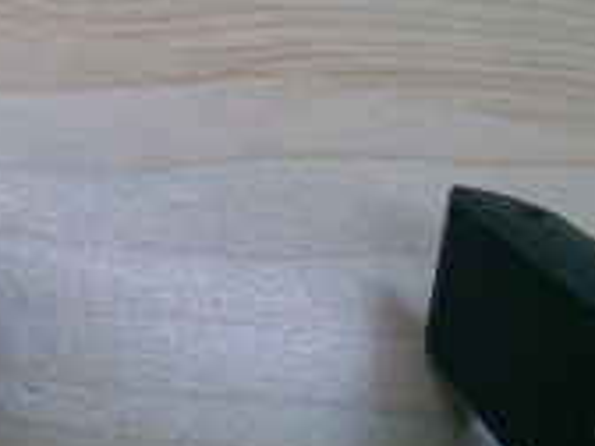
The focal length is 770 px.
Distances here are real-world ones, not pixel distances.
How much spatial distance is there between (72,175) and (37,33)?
1.13 inches

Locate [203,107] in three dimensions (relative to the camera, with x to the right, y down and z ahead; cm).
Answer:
(-1.5, -1.8, 12.3)

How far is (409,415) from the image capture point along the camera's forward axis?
0.11 meters

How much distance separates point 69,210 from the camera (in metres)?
0.11

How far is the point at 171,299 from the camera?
0.11 metres

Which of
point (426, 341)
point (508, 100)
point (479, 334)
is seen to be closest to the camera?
point (479, 334)

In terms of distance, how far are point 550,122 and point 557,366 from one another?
66mm

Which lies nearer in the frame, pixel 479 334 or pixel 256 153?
pixel 479 334

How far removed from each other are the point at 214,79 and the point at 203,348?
0.149ft

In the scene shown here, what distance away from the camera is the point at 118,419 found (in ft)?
0.32

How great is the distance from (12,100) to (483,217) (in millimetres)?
73

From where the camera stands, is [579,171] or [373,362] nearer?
[373,362]

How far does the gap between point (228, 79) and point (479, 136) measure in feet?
0.13

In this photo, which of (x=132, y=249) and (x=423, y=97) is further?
(x=423, y=97)

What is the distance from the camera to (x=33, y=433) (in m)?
0.09

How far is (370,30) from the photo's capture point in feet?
0.45

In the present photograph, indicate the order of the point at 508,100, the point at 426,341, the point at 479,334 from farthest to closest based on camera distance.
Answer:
the point at 508,100 > the point at 426,341 > the point at 479,334

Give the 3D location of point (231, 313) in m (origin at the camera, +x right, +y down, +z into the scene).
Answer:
(-0.009, 0.013, 0.108)

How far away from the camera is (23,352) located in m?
0.10

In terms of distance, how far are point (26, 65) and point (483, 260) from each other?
7.7 centimetres

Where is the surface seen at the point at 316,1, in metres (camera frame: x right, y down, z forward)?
(0.003, -0.039, 0.138)

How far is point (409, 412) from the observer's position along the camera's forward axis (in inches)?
4.20

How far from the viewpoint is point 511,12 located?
0.14m
